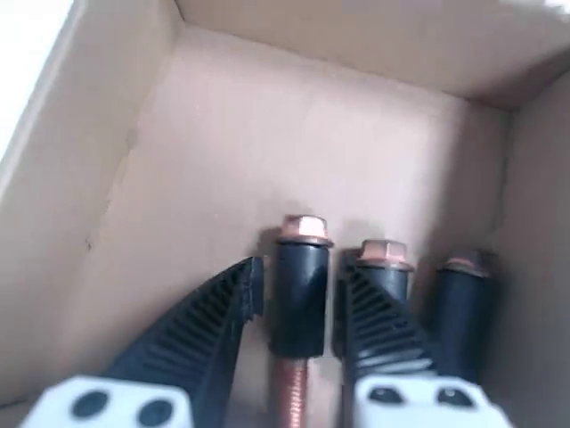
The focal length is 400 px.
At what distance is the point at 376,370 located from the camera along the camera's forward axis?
8.4 cm

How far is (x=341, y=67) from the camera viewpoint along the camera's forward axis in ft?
0.517

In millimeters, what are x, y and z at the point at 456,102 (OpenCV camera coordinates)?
(66, -40, 153)

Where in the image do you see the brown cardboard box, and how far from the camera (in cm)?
(107,178), 14.4 cm

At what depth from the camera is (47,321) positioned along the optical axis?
0.429ft

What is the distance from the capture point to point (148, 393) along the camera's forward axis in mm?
76

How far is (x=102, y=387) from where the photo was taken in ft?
0.252

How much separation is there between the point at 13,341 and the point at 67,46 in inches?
3.36

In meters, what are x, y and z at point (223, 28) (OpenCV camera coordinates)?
(-0.022, -0.070, 0.157)

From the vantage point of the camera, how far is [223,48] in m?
0.158

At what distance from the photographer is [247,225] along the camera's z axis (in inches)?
5.72

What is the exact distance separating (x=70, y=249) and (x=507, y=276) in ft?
0.471

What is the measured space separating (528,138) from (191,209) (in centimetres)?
12.3

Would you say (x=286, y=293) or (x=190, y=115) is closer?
(x=286, y=293)

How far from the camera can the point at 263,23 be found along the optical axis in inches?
5.83

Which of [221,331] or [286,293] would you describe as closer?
[221,331]

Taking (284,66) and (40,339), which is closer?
(40,339)

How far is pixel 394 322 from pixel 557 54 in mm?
100
